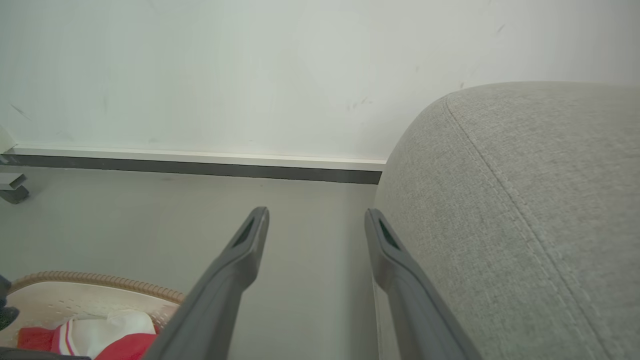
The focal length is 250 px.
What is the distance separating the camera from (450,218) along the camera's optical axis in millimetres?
160

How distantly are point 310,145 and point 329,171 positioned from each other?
0.085 m

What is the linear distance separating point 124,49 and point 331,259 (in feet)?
1.879

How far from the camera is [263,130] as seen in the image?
0.556 meters

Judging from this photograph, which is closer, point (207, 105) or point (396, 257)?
point (396, 257)

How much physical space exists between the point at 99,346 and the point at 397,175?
16.31 inches

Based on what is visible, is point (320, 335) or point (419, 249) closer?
point (419, 249)

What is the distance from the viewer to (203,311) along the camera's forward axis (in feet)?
0.208

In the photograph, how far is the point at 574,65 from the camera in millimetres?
403

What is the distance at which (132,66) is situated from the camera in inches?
18.65

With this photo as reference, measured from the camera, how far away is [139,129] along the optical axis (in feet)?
1.889

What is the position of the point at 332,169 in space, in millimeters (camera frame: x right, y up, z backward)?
(36, 77, -614)

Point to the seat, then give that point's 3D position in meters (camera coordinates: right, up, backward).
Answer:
[524,199], at (0.114, 0.000, -0.130)

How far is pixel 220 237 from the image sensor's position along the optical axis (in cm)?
49.9

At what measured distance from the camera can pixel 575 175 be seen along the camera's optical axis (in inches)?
4.91

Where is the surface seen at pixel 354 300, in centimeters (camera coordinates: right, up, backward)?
(6.2, -17.4, -41.5)

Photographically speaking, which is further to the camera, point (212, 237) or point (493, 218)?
point (212, 237)

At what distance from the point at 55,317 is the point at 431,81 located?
2.308ft
